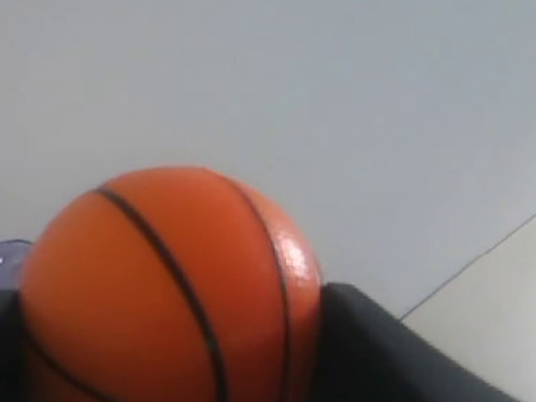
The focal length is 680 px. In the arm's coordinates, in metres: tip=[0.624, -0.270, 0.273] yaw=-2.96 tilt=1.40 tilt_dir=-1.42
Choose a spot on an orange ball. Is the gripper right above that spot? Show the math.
Orange ball: pixel (169, 334)
Spot straight below the gripper: (179, 367)
Gap right in the image ≈ -0.005 m
Gap up in the image ≈ -0.009 m (measured parallel to the ground, though from here the point appears above the landing spot)
Image right, in the arm's axes = (cos(yaw), sin(yaw)) = (cos(-2.96), sin(-2.96)) = (-0.984, -0.181)
Image up, in the arm's axes = (-sin(yaw), cos(yaw)) = (0.181, -0.984)
Move = gap right × image right + gap up × image up = -0.005 × (-0.984, -0.181) + (-0.009) × (0.181, -0.984) = (0.003, 0.010) m
New position = tip + move = (0.624, -0.270) + (0.003, 0.010) = (0.627, -0.260) m
Length of the move = √(0.003² + 0.010²) = 0.010 m
Lined up (within 0.02 m)? 0.010 < 0.02, so yes
